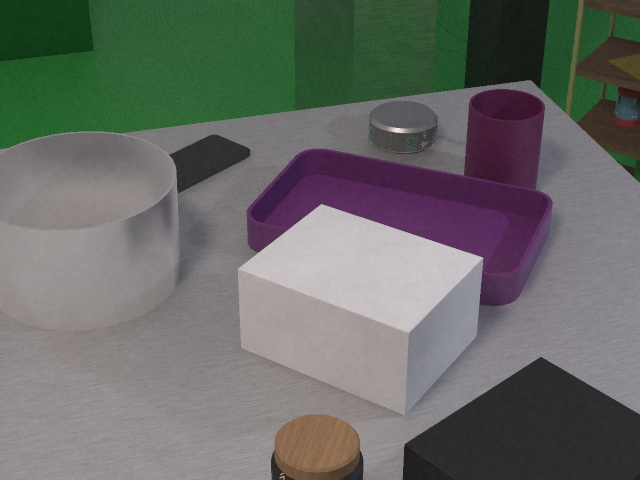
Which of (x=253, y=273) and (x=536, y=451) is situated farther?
(x=253, y=273)

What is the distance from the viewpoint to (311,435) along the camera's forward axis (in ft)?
2.929

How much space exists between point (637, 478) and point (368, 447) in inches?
8.92

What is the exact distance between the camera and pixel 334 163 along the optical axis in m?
1.404

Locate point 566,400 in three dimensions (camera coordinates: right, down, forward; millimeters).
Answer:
(203, 132, 990)

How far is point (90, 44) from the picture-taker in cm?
383.3

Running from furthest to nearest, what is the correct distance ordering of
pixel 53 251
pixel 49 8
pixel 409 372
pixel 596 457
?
pixel 49 8
pixel 53 251
pixel 409 372
pixel 596 457

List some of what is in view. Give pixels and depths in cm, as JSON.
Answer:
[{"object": "can", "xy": [403, 127], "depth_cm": 145.3}, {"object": "phone", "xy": [206, 159], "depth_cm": 144.0}]

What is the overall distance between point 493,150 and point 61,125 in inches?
89.52

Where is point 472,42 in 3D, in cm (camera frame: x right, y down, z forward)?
(40.4, -52.3, 319.2)

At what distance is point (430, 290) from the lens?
1.061m

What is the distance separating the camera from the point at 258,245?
4.186 feet

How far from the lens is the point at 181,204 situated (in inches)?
53.79

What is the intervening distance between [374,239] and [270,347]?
14.0 centimetres

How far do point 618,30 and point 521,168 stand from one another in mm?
2824

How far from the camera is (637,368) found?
1.114m

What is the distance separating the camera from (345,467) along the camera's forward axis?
0.870 m

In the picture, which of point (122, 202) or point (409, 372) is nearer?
point (409, 372)
